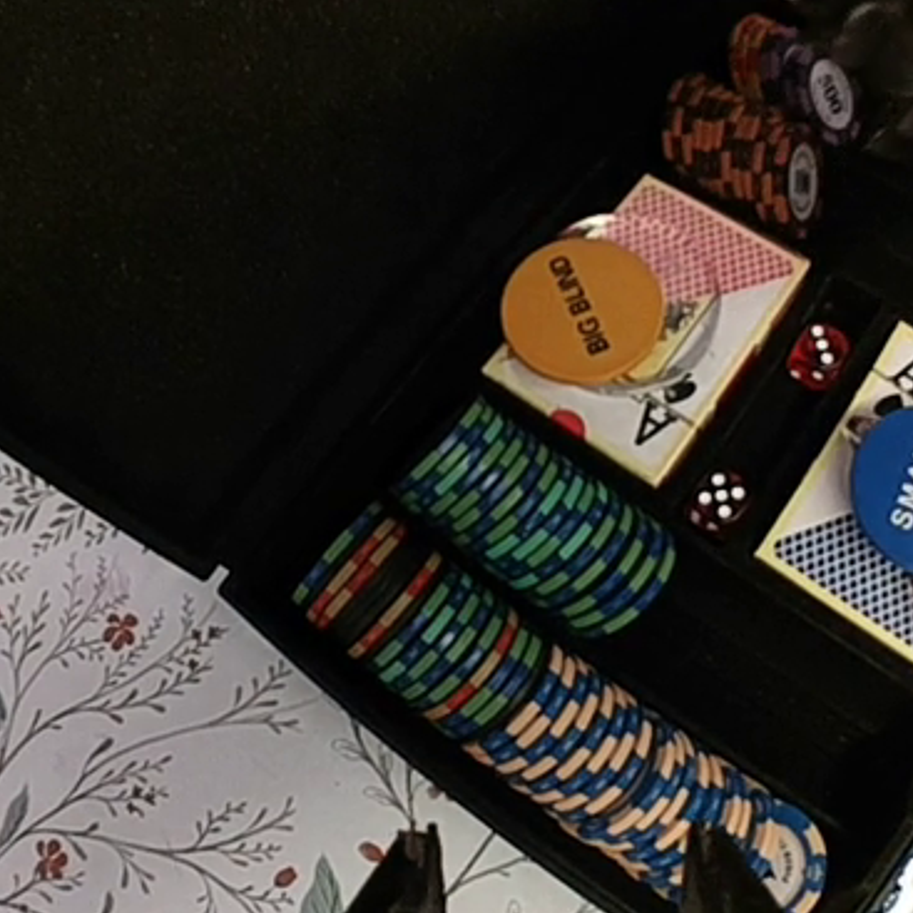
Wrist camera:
1. Where's the case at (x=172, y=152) relative to the claw, left or right? Tell me briefly.
From what I can see, left.
2. Please tell me how far I should go up or down in the gripper frame to center on the case. Measure in inches. Tell me briefly.
Shift 2.8 in up to line up.
3. Looking down the gripper's axis, how far ahead of the tips is the case? Measure in inches. Tell me briefly.
About 5.4 in along the axis.
